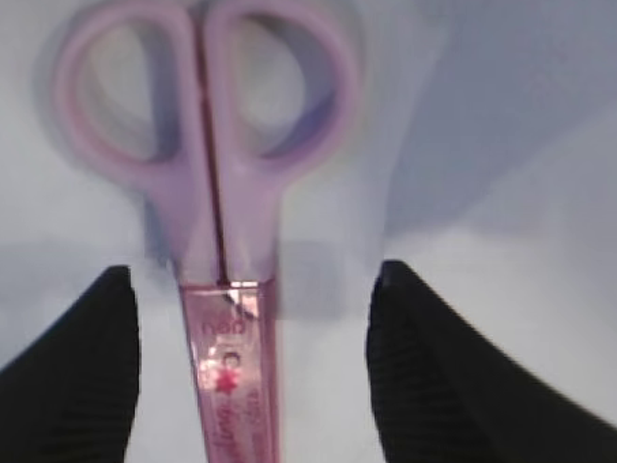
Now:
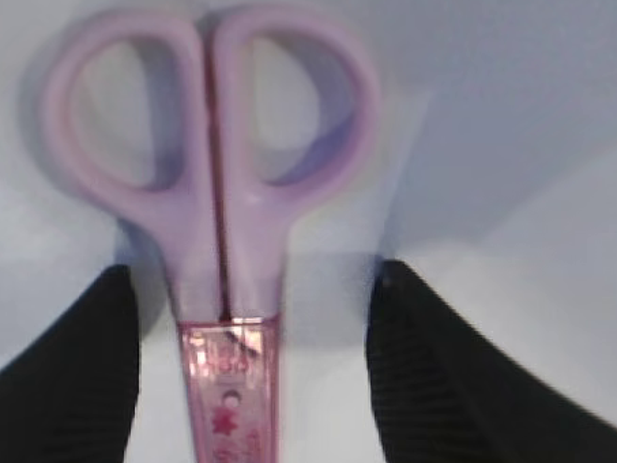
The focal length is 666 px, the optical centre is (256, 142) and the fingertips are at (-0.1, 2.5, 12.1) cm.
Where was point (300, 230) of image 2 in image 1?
[290, 200]
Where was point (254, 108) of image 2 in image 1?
[243, 86]
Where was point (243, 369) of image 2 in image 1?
[240, 331]
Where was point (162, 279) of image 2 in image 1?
[164, 245]
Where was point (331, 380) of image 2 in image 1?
[327, 347]
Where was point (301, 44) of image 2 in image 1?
[284, 27]
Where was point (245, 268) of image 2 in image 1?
[239, 234]
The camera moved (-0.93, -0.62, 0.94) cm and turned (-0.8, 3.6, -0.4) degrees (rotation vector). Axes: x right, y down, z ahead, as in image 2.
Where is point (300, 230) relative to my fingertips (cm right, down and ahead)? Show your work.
Match in image 1: (290, 200)
Lens distortion: small
Corrected for the turn = (290, 200) rotated by (0.8, -3.6, 0.4) degrees = (248, 191)
Shift in x = 248 - 300 = -52 px
Pixels from centre = 248 - 256 = -8 px
Depth = (focal length × move right - pixels from centre × move ahead) / shift = (666 × (-0.93) - (-8) × 0.94) / (-52) = (-619.38 - (-7.52)) / (-52) = -611.86 / (-52) = 11.8 cm
Right of the camera = (x - centre x) × depth / focal length = (300 - 256) × 11.8 / 666 = 0.8 cm
Down from the camera = (y - centre y) × depth / focal length = (230 - 142) × 11.8 / 666 = 1.6 cm
Offset = (right, down, depth) - fingertips = (0.8, 1.6, 11.8) - (-0.1, 2.5, 12.1) = (0.9, -0.9, -0.3) cm
If I closed now, would that point be between the fingertips? maybe
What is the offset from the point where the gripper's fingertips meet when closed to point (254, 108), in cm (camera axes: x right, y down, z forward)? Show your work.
Match in image 1: (243, 86)
Lens distortion: small
Corrected for the turn = (243, 86) rotated by (0.8, -3.6, 0.4) degrees = (201, 76)
Shift in x = 201 - 254 = -53 px
Pixels from centre = 201 - 256 = -55 px
Depth = (focal length × move right - pixels from centre × move ahead) / shift = (666 × (-0.93) - (-55) × 0.94) / (-53) = (-619.38 - (-51.7)) / (-53) = -567.68 / (-53) = 10.7 cm
Right of the camera = (x - centre x) × depth / focal length = (254 - 256) × 10.7 / 666 = 0.0 cm
Down from the camera = (y - centre y) × depth / focal length = (108 - 142) × 10.7 / 666 = -0.5 cm
Offset = (right, down, depth) - fingertips = (0.0, -0.5, 10.7) - (-0.1, 2.5, 12.1) = (0.1, -3.0, -1.4) cm
If I closed now, would that point be between the fingertips? no
